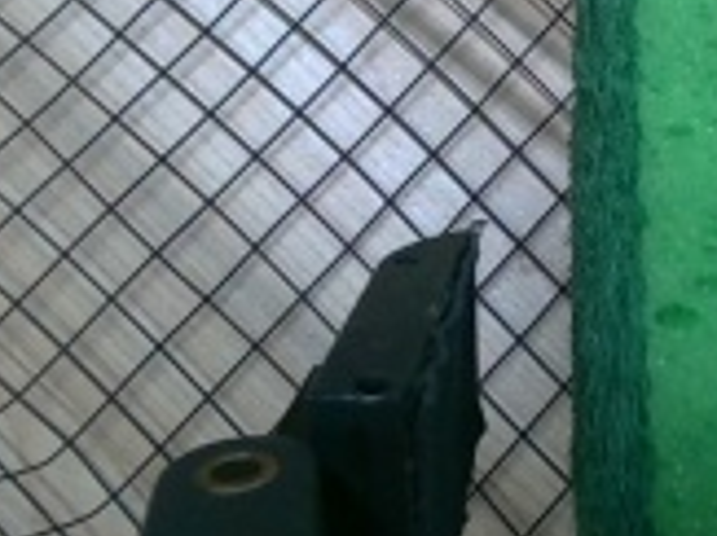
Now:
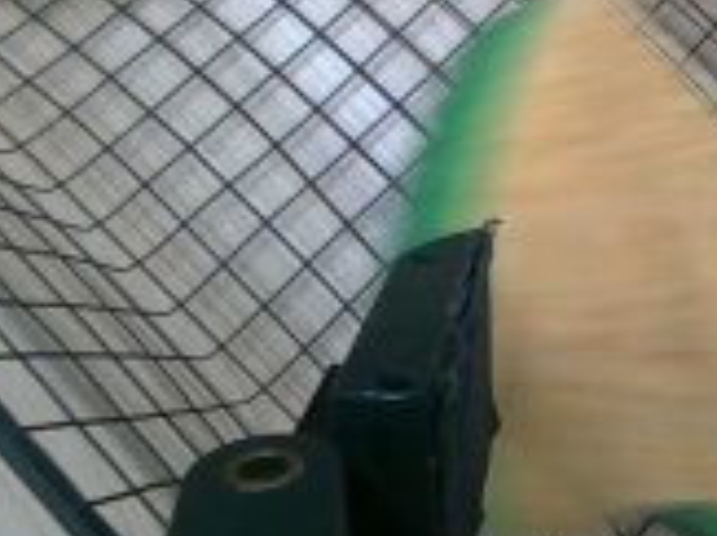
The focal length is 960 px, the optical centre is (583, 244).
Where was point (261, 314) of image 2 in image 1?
[14, 313]
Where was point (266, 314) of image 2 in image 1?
[19, 312]
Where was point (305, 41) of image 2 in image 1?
[58, 5]
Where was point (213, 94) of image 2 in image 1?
out of view
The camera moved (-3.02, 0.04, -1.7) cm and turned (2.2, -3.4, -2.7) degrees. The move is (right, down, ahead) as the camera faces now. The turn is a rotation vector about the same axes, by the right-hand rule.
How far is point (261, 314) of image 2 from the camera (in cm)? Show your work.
Match in image 1: (14, 313)
Lens distortion: small
With the camera's turn undone = (14, 313) rotated by (-2.2, 3.4, 2.7) degrees = (84, 323)
Disparity in x = 84 - 261 = -177 px
Pixels from centre = 84 - 583 = -499 px
Depth = (focal length * move right - pixels from centre * move ahead) / disparity = (960 * (-3.02) - (-499) * (-1.7)) / (-177) = (-2899.2 - 848.3) / (-177) = -3747.5 / (-177) = 21.2 cm
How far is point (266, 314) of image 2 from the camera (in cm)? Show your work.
Match in image 1: (19, 312)
Lens distortion: small
With the camera's turn undone = (19, 312) rotated by (-2.2, 3.4, 2.7) degrees = (88, 322)
Disparity in x = 88 - 266 = -178 px
Pixels from centre = 88 - 583 = -495 px
Depth = (focal length * move right - pixels from centre * move ahead) / disparity = (960 * (-3.02) - (-495) * (-1.7)) / (-178) = (-2899.2 - 841.5) / (-178) = -3740.7 / (-178) = 21.0 cm
